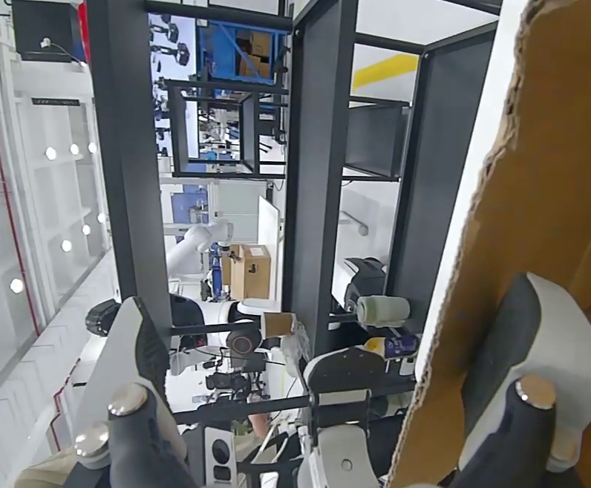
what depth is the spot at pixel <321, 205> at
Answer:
638 mm, roughly.
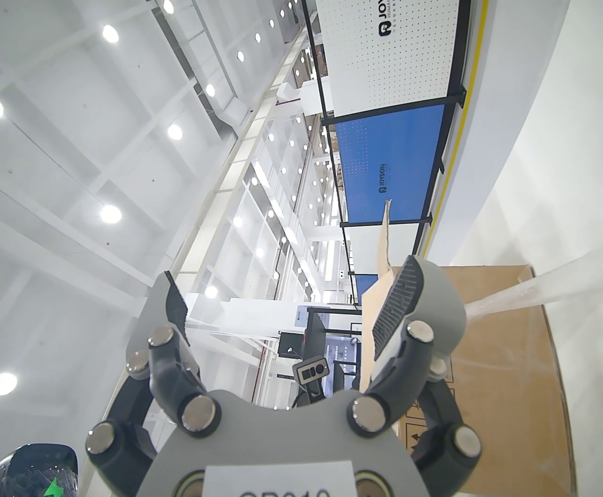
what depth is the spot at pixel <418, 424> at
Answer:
219 mm, roughly.
